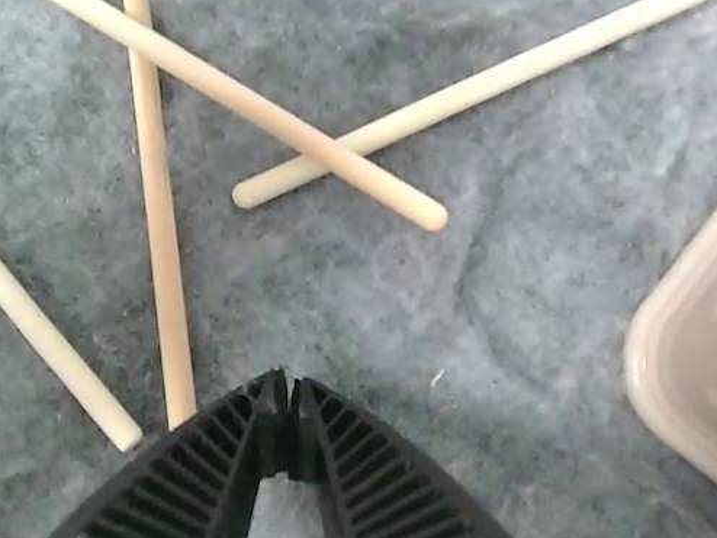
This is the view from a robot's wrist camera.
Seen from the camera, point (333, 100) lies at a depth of 14.6 cm.
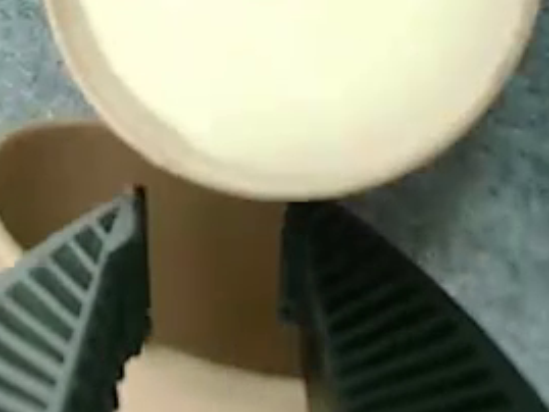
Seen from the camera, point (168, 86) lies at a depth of 12.4 cm.
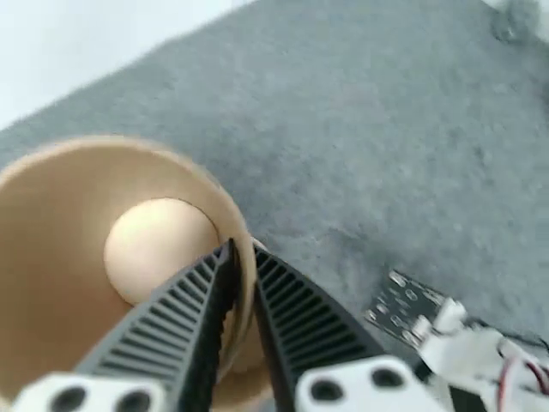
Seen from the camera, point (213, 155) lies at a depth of 34.9 cm.
